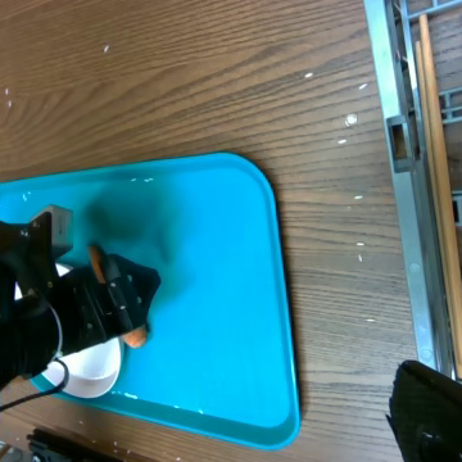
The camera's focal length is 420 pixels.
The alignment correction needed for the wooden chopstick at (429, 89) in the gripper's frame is 14.9 cm to the right and 4.3 cm up.
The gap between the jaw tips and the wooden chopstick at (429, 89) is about 25.8 cm.
